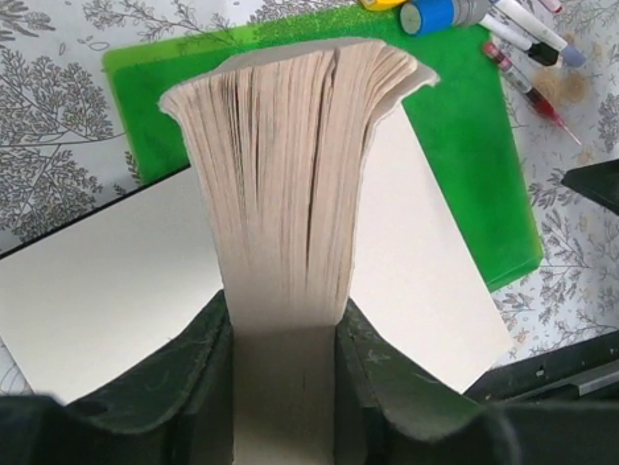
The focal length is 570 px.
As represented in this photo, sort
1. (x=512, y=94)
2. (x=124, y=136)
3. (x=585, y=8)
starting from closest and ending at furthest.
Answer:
(x=124, y=136) → (x=512, y=94) → (x=585, y=8)

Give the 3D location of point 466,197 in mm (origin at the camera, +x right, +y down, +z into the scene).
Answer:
(128, -29, 469)

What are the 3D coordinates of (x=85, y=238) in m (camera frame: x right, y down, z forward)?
(-0.126, 0.003, 0.314)

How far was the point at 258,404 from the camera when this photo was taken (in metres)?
0.12

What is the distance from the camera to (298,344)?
119mm

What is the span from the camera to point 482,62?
0.48m

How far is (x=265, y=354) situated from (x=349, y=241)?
30mm

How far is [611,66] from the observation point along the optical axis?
56.4cm

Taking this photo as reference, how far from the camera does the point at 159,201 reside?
336 mm

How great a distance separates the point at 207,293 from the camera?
0.34 metres

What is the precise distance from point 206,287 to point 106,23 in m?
0.17

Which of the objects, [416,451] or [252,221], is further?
[252,221]

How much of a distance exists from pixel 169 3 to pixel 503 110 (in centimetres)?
29.3

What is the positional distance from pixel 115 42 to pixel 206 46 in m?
0.06

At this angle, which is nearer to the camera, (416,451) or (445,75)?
(416,451)

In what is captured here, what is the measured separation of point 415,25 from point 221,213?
0.35 meters

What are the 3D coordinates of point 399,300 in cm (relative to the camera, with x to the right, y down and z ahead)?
(6.4, 4.9, 40.9)

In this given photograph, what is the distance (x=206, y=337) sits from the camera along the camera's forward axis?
105mm

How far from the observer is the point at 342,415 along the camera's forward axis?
101 mm

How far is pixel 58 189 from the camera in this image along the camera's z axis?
0.32 metres

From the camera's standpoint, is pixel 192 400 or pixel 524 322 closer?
pixel 192 400

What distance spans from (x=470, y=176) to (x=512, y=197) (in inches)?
2.06

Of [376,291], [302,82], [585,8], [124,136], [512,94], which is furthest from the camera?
[585,8]
